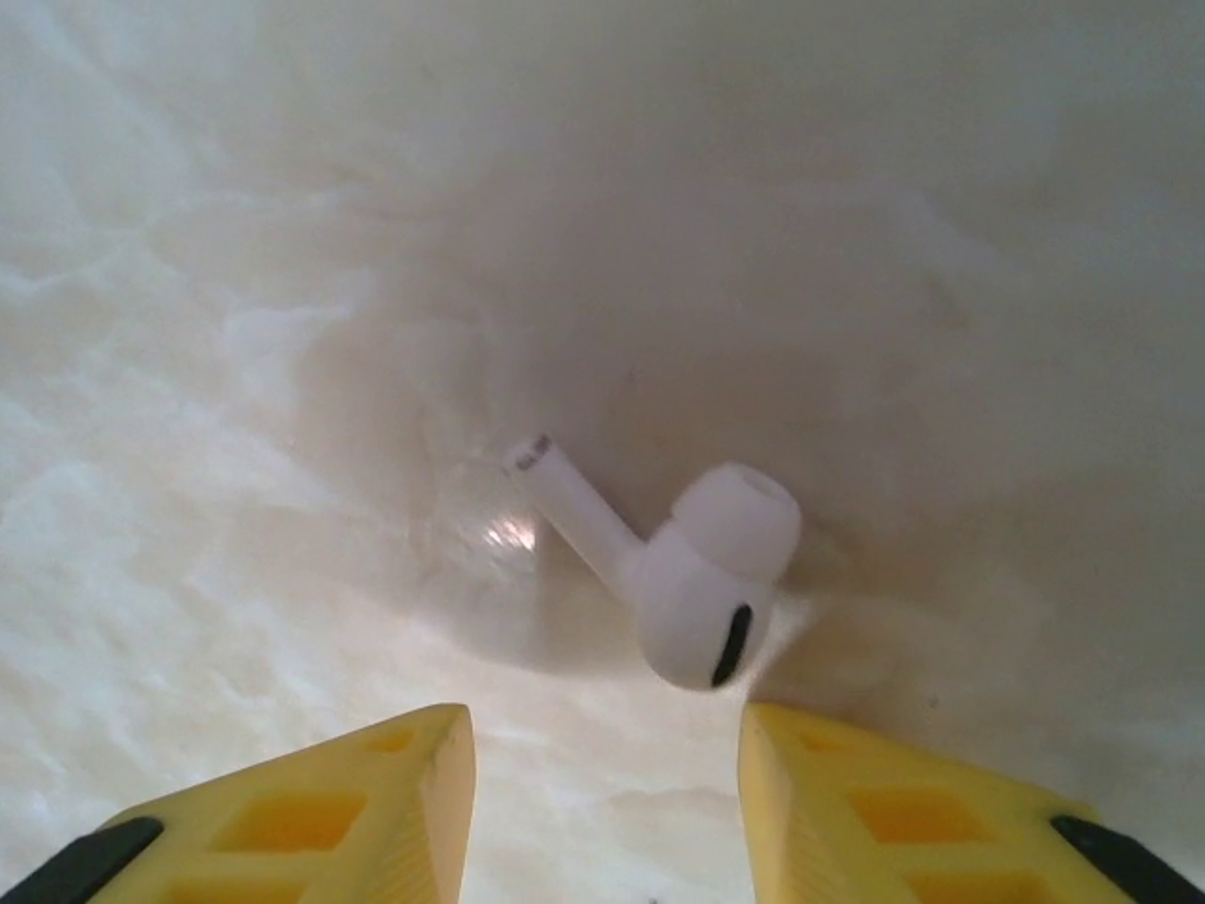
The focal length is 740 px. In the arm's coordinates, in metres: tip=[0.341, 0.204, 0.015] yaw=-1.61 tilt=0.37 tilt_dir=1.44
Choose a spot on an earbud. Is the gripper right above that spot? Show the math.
Earbud: pixel (697, 584)
Spot straight below the gripper: (623, 708)
Gap right in the picture ~ 0.010 m
Gap up in the picture ~ 0.025 m
Picture right, in the arm's axes = (cos(yaw), sin(yaw)) = (cos(-1.61), sin(-1.61)) = (-0.039, -0.999)
Picture up, in the arm's axes = (-sin(yaw), cos(yaw)) = (0.999, -0.039)
Move = gap right * picture right + gap up * picture up = 0.010 * (-0.039, -0.999) + 0.025 * (0.999, -0.039) = (0.025, -0.011) m
New position = tip + move = (0.341, 0.204) + (0.025, -0.011) = (0.366, 0.193) m
Distance to move = sqrt(0.025**2 + (-0.011)**2) = 0.027 m
Lined up (within 0.02 m)? 0.027 >= 0.02, so no
